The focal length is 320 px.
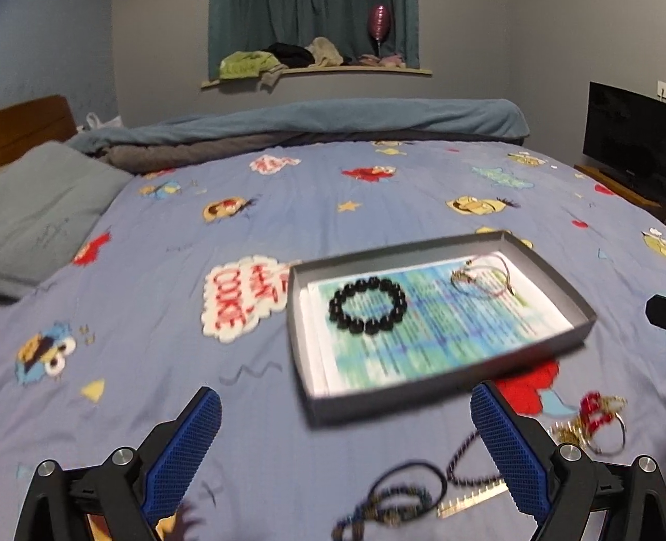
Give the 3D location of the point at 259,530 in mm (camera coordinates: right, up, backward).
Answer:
(-52, -170, -153)

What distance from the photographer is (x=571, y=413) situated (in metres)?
0.192

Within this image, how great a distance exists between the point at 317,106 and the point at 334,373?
1036mm

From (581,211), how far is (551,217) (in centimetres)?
12.4

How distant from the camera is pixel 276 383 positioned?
0.264 meters

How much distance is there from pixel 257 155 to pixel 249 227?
50.0 centimetres

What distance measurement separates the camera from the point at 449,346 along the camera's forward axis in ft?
0.924

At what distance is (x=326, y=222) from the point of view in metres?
0.526

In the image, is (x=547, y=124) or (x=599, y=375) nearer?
(x=599, y=375)

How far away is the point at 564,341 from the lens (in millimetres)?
237

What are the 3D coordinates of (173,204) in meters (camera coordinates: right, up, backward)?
(-0.370, 0.160, -0.662)

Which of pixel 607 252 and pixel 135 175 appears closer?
pixel 607 252

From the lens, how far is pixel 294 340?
0.270m

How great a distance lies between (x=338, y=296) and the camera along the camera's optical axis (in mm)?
347

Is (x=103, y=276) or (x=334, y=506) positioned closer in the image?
(x=334, y=506)

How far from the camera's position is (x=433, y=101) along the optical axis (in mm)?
1095

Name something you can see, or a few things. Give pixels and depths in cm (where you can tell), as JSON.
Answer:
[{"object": "bed", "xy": [141, 331], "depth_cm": 32.0}, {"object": "thin pink cord bracelet", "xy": [484, 280]}, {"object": "grey tray", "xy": [299, 331]}, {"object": "black bead bracelet", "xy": [366, 305]}]

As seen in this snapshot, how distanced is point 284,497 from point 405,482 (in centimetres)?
8.6
